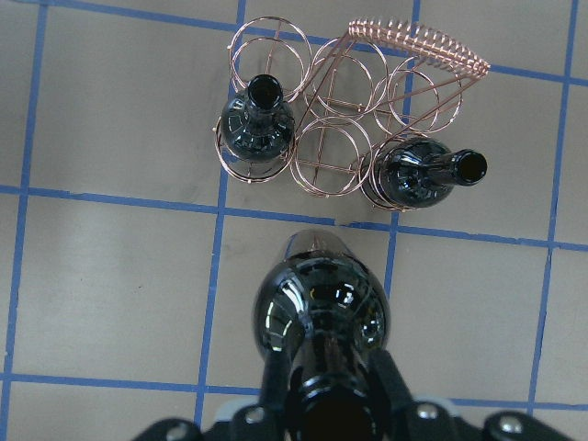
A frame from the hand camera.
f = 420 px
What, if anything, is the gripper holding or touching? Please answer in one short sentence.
The gripper is holding a dark glass bottle by its neck.
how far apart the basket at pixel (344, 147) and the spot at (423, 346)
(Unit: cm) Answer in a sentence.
I get 30.2 centimetres.
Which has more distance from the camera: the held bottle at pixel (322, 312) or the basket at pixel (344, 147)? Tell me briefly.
The basket.
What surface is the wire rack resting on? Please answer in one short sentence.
The wire rack is resting on a pale tiled surface with blue lines between the tiles.
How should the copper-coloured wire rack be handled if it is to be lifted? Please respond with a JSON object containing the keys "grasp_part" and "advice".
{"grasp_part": "coiled handle", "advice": "Grip the coiled handle securely and lift slowly, keeping the rack level so that its contents do not tip out."}
